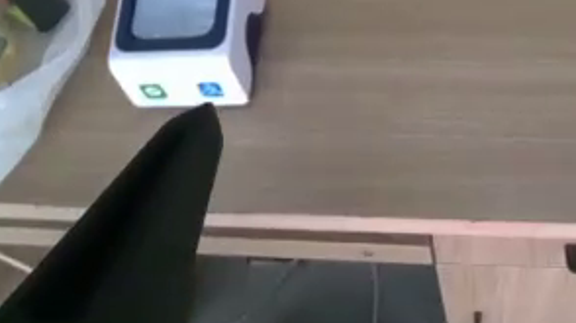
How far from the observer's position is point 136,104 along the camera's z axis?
508 mm

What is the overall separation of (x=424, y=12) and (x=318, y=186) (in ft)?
0.548

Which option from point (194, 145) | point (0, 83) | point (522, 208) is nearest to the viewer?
point (194, 145)

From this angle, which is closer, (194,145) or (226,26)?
(194,145)

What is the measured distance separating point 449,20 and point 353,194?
16.3 cm

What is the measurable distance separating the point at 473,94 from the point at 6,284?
0.979 metres

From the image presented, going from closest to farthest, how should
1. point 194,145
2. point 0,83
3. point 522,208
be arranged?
point 194,145 → point 522,208 → point 0,83

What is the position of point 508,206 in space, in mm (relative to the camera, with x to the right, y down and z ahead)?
(144, 30, 404)

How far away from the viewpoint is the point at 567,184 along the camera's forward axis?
402 mm

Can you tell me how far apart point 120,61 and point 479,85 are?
25.2 centimetres

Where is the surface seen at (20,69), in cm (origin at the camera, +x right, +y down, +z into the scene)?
(-21.9, -7.8, 59.4)

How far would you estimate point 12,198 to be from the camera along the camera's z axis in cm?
50.1

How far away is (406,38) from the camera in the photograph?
48.6 cm

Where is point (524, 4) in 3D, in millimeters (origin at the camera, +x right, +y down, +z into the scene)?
(184, -123, 477)

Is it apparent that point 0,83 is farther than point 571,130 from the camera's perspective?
Yes

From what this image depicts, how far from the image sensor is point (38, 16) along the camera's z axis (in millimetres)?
591

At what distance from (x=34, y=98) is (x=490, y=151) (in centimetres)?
32.8

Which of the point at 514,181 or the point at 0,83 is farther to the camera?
the point at 0,83

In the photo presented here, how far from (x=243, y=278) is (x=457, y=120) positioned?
0.763 m

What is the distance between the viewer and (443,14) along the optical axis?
0.488 meters

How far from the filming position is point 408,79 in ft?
1.534

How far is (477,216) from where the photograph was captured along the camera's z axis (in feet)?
1.329

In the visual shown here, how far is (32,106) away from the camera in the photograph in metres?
0.510
